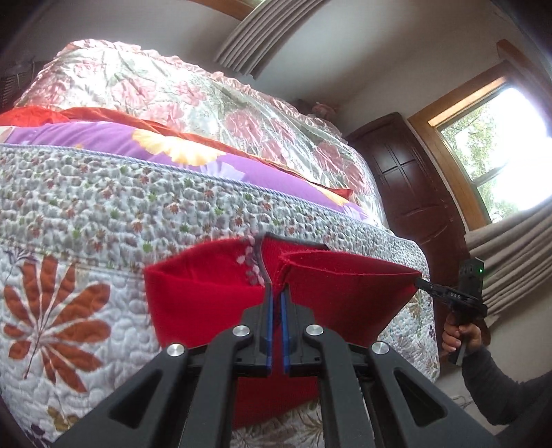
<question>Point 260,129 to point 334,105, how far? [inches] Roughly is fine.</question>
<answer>52</answer>
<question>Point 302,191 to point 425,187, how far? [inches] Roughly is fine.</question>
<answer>46</answer>
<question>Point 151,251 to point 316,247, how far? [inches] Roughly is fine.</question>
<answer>11</answer>
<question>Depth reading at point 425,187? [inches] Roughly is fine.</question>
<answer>43</answer>
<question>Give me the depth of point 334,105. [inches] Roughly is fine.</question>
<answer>68</answer>
